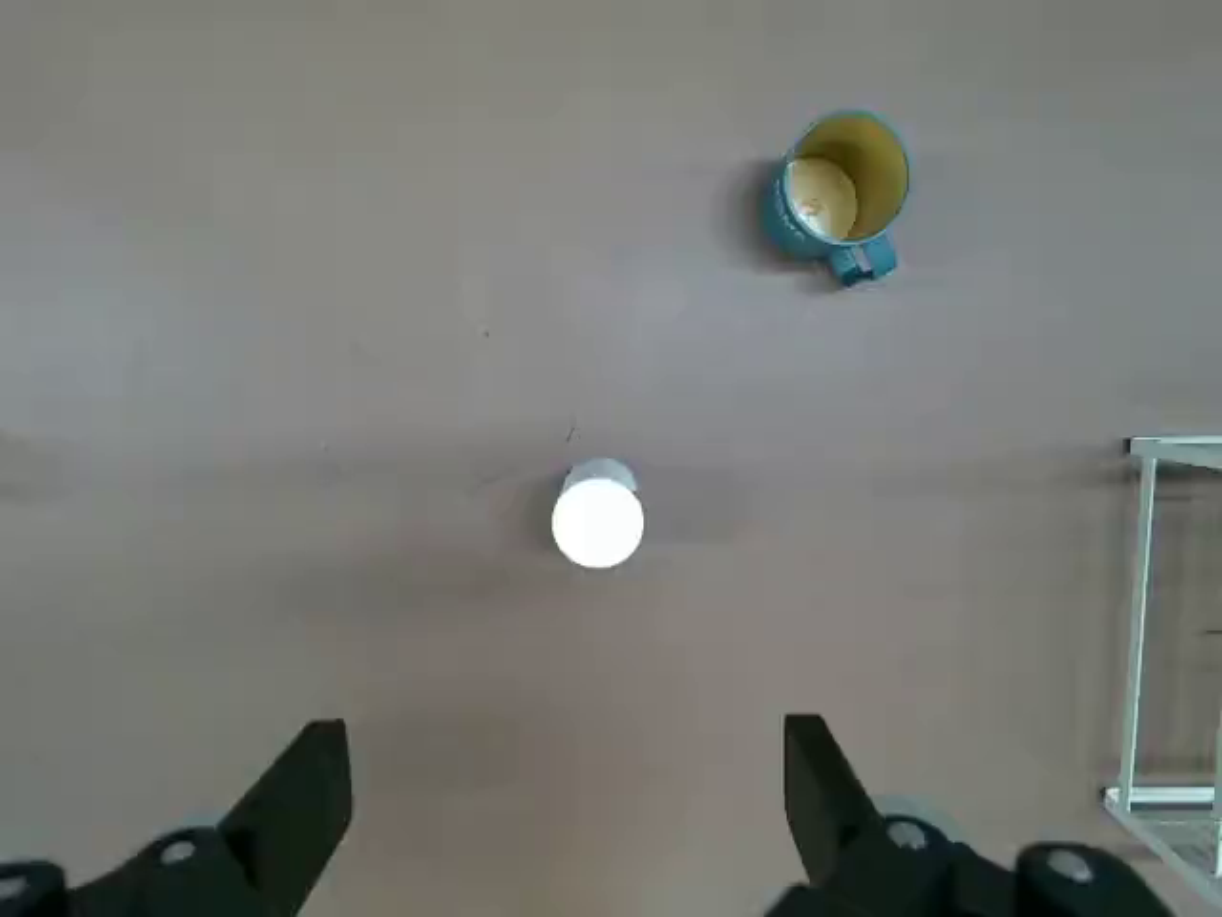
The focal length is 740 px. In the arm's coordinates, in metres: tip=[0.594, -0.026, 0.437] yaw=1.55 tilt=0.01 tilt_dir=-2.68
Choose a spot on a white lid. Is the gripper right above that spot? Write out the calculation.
White lid: at (600, 514)
Going straight down, the gripper lands at: (604, 498)
Error right in the picture ≈ -0.003 m
Error up in the picture ≈ -0.010 m
Picture right, in the arm's axes = (cos(yaw), sin(yaw)) = (cos(1.55), sin(1.55)) = (0.021, 1.000)
Picture up, in the arm's axes = (-sin(yaw), cos(yaw)) = (-1.000, 0.021)
Move = error right × picture right + error up × picture up = -0.003 × (0.021, 1.000) + (-0.010) × (-1.000, 0.021) = (0.010, -0.003) m
Goal = tip + move = (0.594, -0.026) + (0.010, -0.003) = (0.604, -0.029) m
Distance to move = √(0.010² + (-0.003)²) = 0.010 m
Lined up (within 0.02 m)? 0.010 < 0.02, so yes
